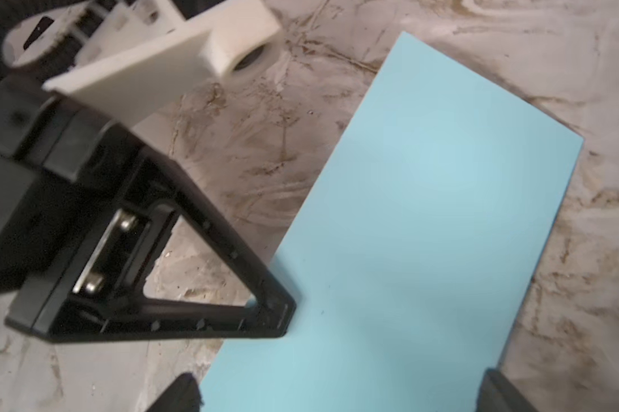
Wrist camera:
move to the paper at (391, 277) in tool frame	2 centimeters to the right / 2 centimeters down / 6 centimeters forward
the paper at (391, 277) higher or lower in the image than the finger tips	higher
